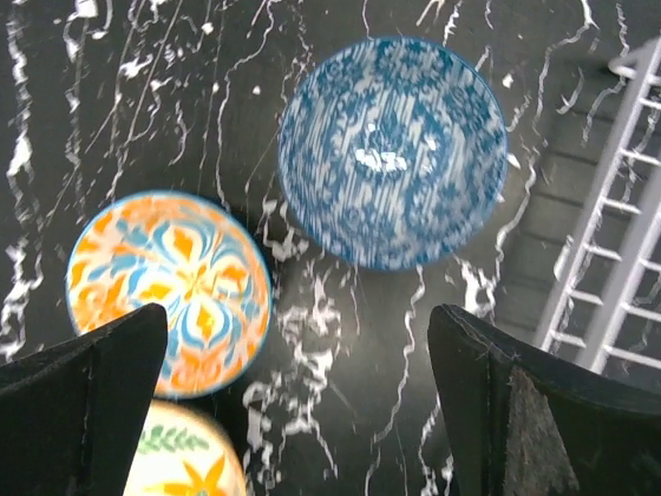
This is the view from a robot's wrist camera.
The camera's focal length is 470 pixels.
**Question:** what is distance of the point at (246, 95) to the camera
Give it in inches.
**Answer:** Somewhere near 12 inches.

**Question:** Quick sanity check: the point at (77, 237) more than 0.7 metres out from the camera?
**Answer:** Nope

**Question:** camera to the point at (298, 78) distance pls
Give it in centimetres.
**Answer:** 29 centimetres from the camera.

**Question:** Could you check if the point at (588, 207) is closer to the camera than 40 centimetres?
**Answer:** Yep

